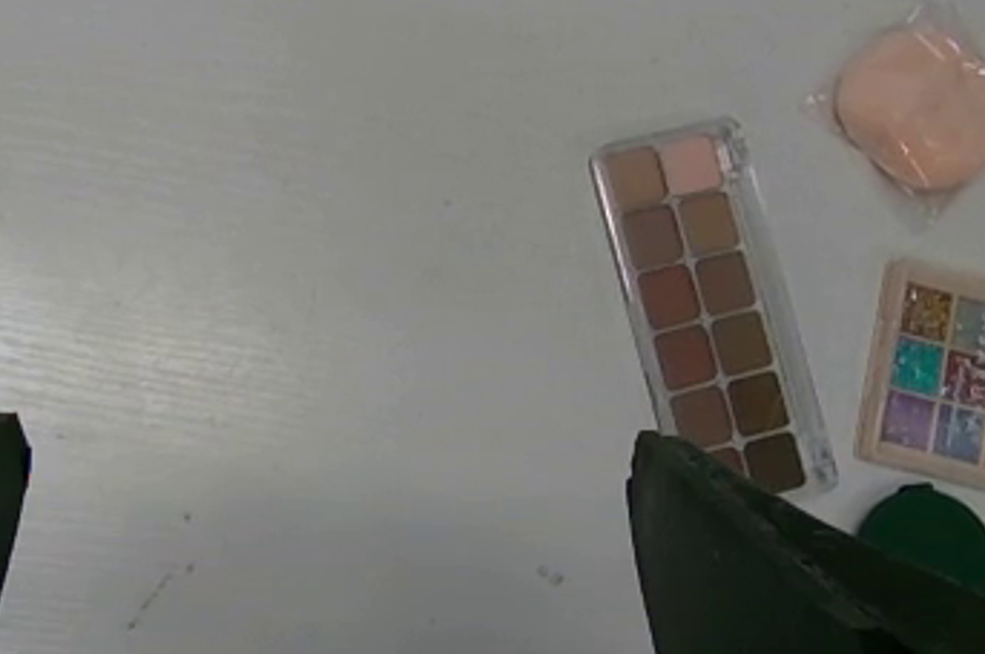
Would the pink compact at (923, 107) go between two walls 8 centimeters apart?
Yep.

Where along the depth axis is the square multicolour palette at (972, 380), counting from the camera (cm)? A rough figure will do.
The depth is 39 centimeters.

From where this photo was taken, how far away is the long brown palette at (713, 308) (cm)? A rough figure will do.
Estimated at 38 centimeters.

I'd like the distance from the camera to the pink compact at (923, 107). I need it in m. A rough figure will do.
Somewhere near 0.39 meters.

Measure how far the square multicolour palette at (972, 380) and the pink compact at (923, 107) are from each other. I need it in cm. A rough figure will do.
10 centimeters

